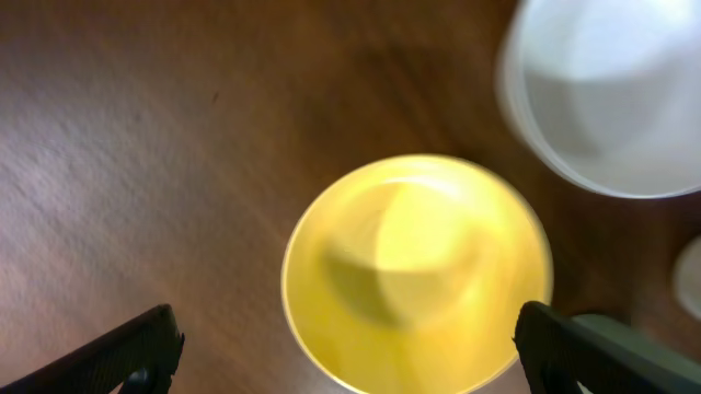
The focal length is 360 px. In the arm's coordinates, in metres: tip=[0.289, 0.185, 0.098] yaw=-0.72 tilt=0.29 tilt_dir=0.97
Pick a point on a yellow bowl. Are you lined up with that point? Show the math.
Yellow bowl: pixel (417, 266)
Where the gripper would land: (356, 224)
Gap right in the image ≈ 0.036 m
Gap up in the image ≈ -0.024 m
Image right, in the arm's axes = (cos(yaw), sin(yaw)) = (cos(-0.72), sin(-0.72)) = (0.752, -0.659)
Image up, in the arm's axes = (-sin(yaw), cos(yaw)) = (0.659, 0.752)
Move = gap right * image right + gap up * image up = 0.036 * (0.752, -0.659) + (-0.024) * (0.659, 0.752) = (0.011, -0.042) m
New position = tip + move = (0.289, 0.185) + (0.011, -0.042) = (0.300, 0.143) m
Length of the move = sqrt(0.011^2 + (-0.042)^2) = 0.043 m
Lined up (within 0.02 m)? 0.043 >= 0.02, so no
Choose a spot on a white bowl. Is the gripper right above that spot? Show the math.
White bowl: pixel (599, 77)
Where the gripper would land: (356, 224)
Gap right in the image ≈ 0.128 m
Gap up in the image ≈ 0.083 m
Image right, in the arm's axes = (cos(yaw), sin(yaw)) = (cos(-0.72), sin(-0.72)) = (0.752, -0.659)
Image up, in the arm's axes = (-sin(yaw), cos(yaw)) = (0.659, 0.752)
Move = gap right * image right + gap up * image up = 0.128 * (0.752, -0.659) + 0.083 * (0.659, 0.752) = (0.151, -0.022) m
New position = tip + move = (0.289, 0.185) + (0.151, -0.022) = (0.440, 0.163) m
Length of the move = sqrt(0.151^2 + (-0.022)^2) = 0.153 m
Lined up (within 0.02 m)? 0.153 >= 0.02, so no
